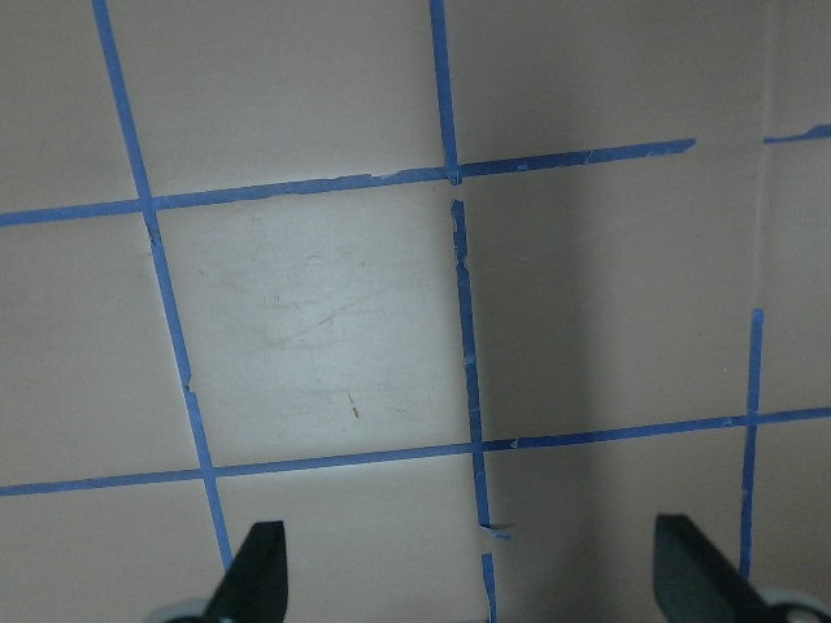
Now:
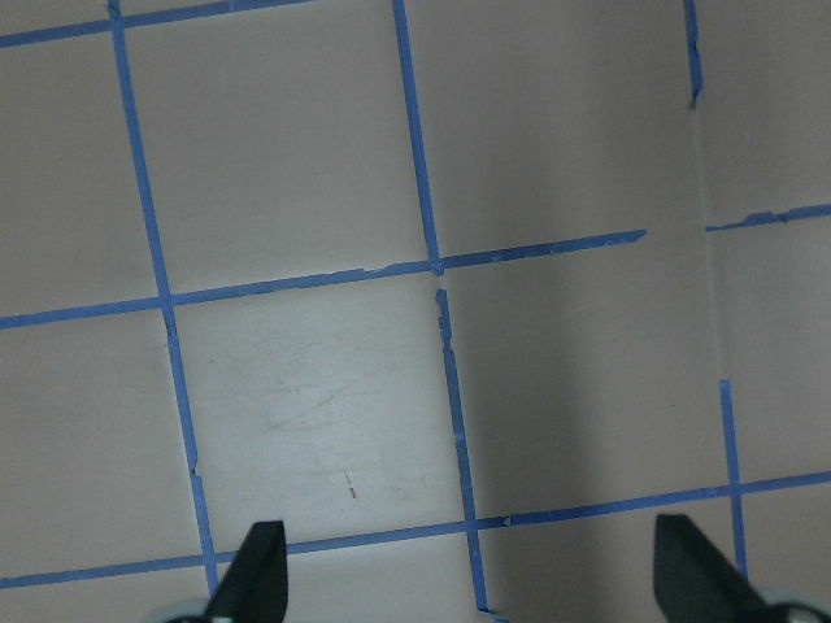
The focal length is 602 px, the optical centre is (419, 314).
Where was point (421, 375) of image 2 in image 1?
[431, 295]
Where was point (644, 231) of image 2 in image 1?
[693, 141]
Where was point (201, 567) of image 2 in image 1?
[200, 481]
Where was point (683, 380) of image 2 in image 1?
[714, 308]
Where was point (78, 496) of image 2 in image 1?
[67, 409]
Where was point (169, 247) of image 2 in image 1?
[147, 142]
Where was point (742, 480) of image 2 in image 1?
[760, 411]
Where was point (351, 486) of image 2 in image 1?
[354, 406]
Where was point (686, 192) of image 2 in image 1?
[746, 96]
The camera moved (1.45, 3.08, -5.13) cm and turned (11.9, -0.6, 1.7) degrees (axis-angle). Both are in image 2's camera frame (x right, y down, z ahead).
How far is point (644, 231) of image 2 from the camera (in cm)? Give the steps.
In image 1: (693, 141)
Lens distortion: small
Without the rotation = (693, 141) rotated by (-11.9, 0.6, -1.7) degrees = (687, 262)
Shift in x = 687 - 644 = 43 px
Pixels from centre = 687 - 419 = 268 px
Depth = (focal length * move right - pixels from centre * move ahead) / shift = (602 * 1.45 - 268 * (-5.13)) / 43 = (872.9 - (-1374.84)) / 43 = 2247.74 / 43 = 52.3 cm
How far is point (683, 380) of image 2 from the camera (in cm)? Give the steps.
In image 1: (714, 308)
Lens distortion: small
Without the rotation = (714, 308) rotated by (-11.9, 0.6, -1.7) degrees = (729, 426)
Shift in x = 729 - 683 = 46 px
Pixels from centre = 729 - 419 = 310 px
Depth = (focal length * move right - pixels from centre * move ahead) / shift = (602 * 1.45 - 310 * (-5.13)) / 46 = (872.9 - (-1590.3)) / 46 = 2463.2 / 46 = 53.5 cm
